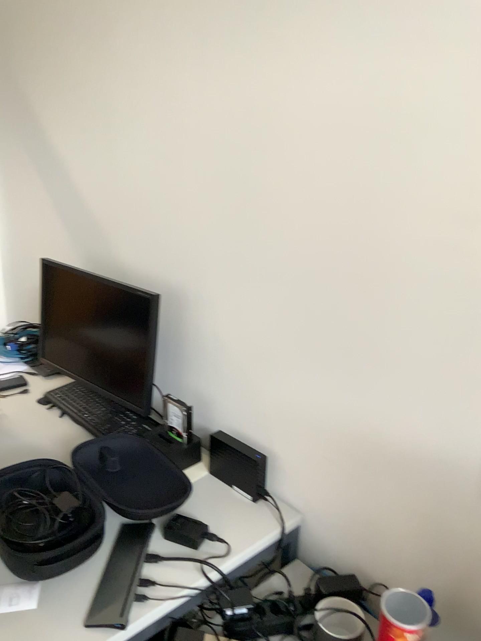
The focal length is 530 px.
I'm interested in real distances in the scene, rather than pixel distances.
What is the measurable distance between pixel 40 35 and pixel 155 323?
1135 mm

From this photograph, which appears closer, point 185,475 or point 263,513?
point 263,513

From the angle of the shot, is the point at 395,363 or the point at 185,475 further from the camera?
the point at 185,475

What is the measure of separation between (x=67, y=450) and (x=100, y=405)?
0.69 ft

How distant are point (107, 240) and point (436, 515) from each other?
4.23 ft

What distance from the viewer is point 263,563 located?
4.98ft

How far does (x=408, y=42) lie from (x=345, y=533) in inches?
40.0

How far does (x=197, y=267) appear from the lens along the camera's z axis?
57.0 inches

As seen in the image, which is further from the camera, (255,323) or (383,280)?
(255,323)

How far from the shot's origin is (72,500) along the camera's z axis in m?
1.23

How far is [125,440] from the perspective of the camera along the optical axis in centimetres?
145

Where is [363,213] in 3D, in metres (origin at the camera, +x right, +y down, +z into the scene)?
(0.24, -0.19, 1.03)

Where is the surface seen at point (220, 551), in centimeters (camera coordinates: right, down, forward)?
(-4, 52, 116)

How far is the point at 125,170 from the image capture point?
5.34 ft

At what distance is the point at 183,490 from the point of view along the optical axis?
51.7 inches

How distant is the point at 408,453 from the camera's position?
1.05m

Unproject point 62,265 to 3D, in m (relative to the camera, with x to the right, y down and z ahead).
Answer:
(-0.61, -0.16, 1.83)

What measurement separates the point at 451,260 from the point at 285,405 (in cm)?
55

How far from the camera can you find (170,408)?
1521 mm

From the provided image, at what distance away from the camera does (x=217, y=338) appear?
1.44 metres

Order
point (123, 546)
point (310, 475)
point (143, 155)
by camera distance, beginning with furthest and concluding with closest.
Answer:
point (143, 155)
point (310, 475)
point (123, 546)

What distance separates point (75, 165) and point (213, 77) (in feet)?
2.56

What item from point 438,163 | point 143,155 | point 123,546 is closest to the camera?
point 438,163
